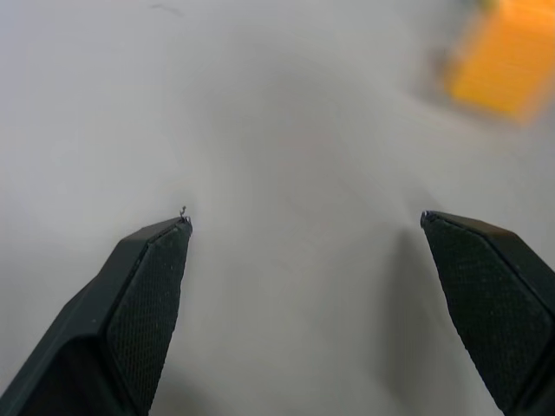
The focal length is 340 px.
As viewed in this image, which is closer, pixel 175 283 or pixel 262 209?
pixel 175 283

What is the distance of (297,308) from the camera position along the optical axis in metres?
0.096

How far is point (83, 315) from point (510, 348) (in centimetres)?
7.8

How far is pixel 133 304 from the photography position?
6.4cm

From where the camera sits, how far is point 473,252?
0.076m

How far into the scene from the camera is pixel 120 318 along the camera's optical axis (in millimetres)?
60

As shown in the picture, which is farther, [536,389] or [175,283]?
[175,283]

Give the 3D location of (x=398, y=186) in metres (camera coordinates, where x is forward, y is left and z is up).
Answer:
(0.116, -0.041, 0.007)

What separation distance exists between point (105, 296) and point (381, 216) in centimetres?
8.2

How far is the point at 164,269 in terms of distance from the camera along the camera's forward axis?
7.8 centimetres

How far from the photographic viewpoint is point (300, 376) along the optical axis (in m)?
0.087

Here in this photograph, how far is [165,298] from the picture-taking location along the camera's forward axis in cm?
7.7

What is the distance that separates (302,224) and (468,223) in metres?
0.047

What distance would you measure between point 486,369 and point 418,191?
60mm

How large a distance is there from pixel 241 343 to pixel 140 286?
0.116ft

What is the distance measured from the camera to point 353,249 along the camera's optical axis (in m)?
0.106

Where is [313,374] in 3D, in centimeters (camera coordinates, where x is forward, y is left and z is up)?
(8.7, -0.9, -4.3)

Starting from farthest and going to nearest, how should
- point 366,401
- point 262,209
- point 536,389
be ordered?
1. point 262,209
2. point 366,401
3. point 536,389

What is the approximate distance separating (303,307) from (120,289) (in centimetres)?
5.1

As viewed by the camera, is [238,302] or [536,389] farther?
[238,302]

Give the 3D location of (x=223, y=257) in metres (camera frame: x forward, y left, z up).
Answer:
(0.102, 0.017, -0.015)

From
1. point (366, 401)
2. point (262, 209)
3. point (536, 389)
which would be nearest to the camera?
point (536, 389)

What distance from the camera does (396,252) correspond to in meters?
0.106
